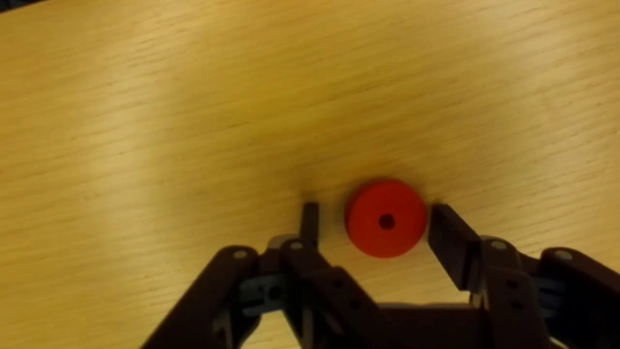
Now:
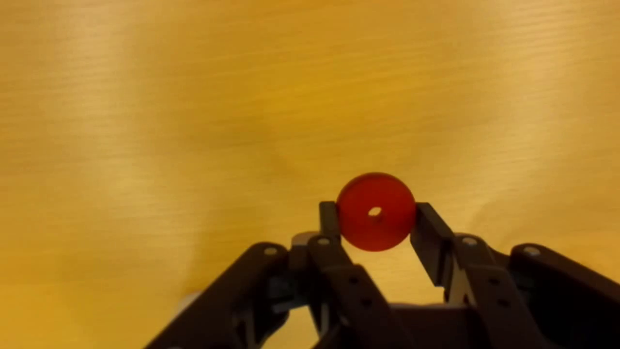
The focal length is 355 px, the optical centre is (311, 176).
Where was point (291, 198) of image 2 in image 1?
out of view
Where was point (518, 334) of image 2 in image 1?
on the gripper
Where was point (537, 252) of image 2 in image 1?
on the gripper
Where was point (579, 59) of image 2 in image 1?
out of view
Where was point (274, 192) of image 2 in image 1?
out of view
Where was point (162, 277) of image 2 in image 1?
out of view
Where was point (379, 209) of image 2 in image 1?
moved
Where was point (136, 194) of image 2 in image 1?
out of view
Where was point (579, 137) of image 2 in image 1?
out of view
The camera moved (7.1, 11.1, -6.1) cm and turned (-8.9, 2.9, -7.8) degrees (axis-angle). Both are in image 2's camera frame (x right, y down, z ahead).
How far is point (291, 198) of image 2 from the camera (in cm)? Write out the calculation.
Same point in image 1: out of view, so can't triangulate
Depth by eye ≈ 29.1 cm
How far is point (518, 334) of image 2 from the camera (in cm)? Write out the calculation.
Same point in image 1: it moves with the camera, so can't triangulate
Depth by eye ≈ 7.6 cm
